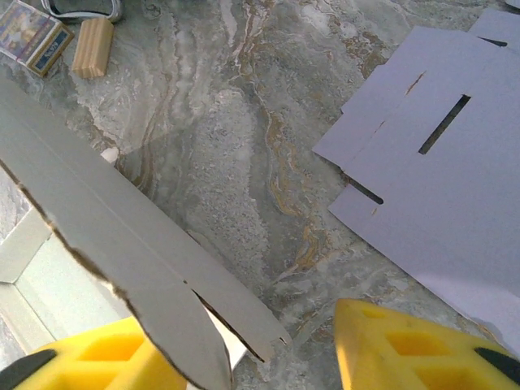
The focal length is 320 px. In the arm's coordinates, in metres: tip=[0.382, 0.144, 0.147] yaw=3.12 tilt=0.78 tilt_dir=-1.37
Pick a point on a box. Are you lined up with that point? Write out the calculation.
Box: at (35, 38)
Spot straight below the gripper: (305, 304)
Offset right in the image: about -0.265 m
Offset up in the image: about 0.268 m
Image right, in the arm's axes = (cos(yaw), sin(yaw)) = (cos(3.12), sin(3.12)) = (-1.000, 0.022)
Image up, in the arm's axes = (-sin(yaw), cos(yaw)) = (-0.022, -1.000)
Move = offset right * image right + offset up * image up = -0.265 * (-1.000, 0.022) + 0.268 * (-0.022, -1.000) = (0.259, -0.274) m
New position = tip + move = (0.382, 0.144) + (0.259, -0.274) = (0.641, -0.130) m
Distance to move = sqrt(0.259^2 + (-0.274)^2) = 0.377 m
Lined up (within 0.02 m)? 0.377 >= 0.02, so no
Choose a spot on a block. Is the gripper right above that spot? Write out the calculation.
Block: at (96, 32)
Spot straight below the gripper: (305, 304)
Offset right in the image: about -0.192 m
Offset up in the image: about 0.261 m
Image right, in the arm's axes = (cos(yaw), sin(yaw)) = (cos(3.12), sin(3.12)) = (-1.000, 0.022)
Image up, in the arm's axes = (-sin(yaw), cos(yaw)) = (-0.022, -1.000)
Move = offset right * image right + offset up * image up = -0.192 * (-1.000, 0.022) + 0.261 * (-0.022, -1.000) = (0.186, -0.265) m
New position = tip + move = (0.382, 0.144) + (0.186, -0.265) = (0.568, -0.121) m
Distance to move = sqrt(0.186^2 + (-0.265)^2) = 0.324 m
Lined up (within 0.02 m)? 0.324 >= 0.02, so no
